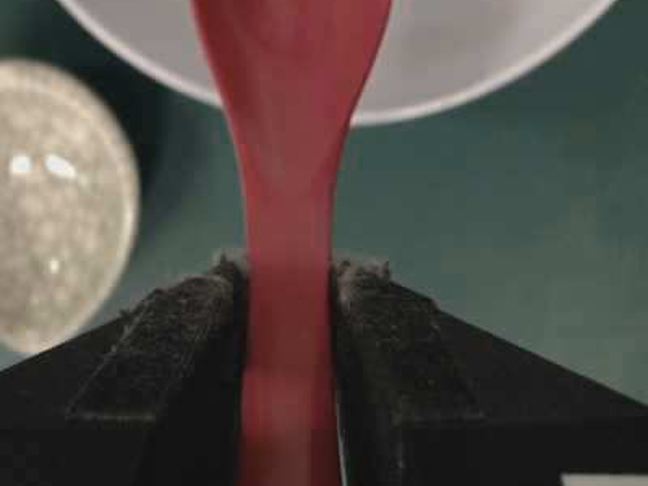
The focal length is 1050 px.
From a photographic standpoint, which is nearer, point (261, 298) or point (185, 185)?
point (261, 298)

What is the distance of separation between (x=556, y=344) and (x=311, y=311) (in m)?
0.185

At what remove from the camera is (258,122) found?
164 millimetres

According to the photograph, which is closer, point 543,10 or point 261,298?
point 261,298

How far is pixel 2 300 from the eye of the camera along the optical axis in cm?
30.8

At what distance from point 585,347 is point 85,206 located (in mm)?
157

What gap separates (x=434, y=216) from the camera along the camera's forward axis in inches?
12.28

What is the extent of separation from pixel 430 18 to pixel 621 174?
87 mm

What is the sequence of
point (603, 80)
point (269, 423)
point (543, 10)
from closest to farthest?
point (269, 423) < point (543, 10) < point (603, 80)

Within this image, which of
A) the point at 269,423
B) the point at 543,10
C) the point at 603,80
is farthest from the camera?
the point at 603,80

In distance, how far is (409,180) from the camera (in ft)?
1.011

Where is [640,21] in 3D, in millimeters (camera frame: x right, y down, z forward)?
(86, -60, 287)

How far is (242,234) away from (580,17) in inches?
5.22

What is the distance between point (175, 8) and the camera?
0.241m

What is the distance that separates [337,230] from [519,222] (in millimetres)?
54

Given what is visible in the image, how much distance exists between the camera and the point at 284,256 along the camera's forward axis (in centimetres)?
15.9

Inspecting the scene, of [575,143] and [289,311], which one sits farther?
[575,143]

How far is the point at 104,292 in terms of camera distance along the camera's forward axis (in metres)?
0.302

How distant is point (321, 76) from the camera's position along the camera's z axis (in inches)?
6.49

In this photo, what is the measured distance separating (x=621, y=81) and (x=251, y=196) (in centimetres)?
16.6

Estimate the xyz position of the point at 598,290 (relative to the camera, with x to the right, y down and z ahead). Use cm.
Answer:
(8.2, 1.4, 31.8)

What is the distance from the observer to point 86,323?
307mm

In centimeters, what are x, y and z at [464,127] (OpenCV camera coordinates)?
(4.0, -3.3, 30.1)
